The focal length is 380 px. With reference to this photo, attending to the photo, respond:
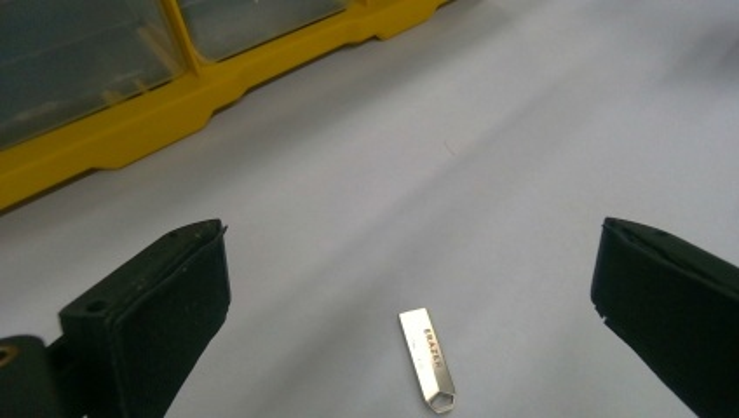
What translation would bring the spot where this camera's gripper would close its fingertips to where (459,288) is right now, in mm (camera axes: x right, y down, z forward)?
(30, 27, 52)

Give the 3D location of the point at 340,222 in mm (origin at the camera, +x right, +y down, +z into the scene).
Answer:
(-14, 6, 182)

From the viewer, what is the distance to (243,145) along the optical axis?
0.678ft

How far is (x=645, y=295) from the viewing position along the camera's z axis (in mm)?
67

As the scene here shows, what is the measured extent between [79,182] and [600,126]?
293 millimetres

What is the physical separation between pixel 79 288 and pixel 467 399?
0.533 ft

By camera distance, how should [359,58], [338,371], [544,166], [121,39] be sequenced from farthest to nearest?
1. [359,58]
2. [544,166]
3. [121,39]
4. [338,371]

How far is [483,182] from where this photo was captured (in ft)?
0.660

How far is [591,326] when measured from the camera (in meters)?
0.159

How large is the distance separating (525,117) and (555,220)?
76 millimetres

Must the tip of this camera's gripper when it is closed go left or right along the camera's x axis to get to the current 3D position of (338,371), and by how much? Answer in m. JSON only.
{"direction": "left", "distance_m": 0.021}

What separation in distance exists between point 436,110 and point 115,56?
0.553 ft

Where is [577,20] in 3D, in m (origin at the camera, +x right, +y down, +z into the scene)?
(0.169, -0.154, 0.305)

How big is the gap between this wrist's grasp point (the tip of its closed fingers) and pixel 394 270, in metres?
0.059

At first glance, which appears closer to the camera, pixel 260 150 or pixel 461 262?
pixel 461 262

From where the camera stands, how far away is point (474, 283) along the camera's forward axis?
6.59 inches

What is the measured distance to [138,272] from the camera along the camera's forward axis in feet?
0.219

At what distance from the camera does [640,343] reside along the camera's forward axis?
0.069 m

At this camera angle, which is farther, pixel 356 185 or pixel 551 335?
pixel 356 185

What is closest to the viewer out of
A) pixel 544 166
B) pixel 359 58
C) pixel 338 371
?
pixel 338 371

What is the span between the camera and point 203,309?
0.258 feet

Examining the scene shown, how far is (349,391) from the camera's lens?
5.49 inches

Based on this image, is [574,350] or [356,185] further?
[356,185]

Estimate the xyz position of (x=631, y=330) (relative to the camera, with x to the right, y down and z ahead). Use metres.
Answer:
(0.049, 0.023, 0.070)

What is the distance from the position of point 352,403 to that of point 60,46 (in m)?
0.185

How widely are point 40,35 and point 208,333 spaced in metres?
0.152

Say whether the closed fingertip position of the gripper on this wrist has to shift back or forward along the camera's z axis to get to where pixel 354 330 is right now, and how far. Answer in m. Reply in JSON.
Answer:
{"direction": "forward", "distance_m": 0.039}
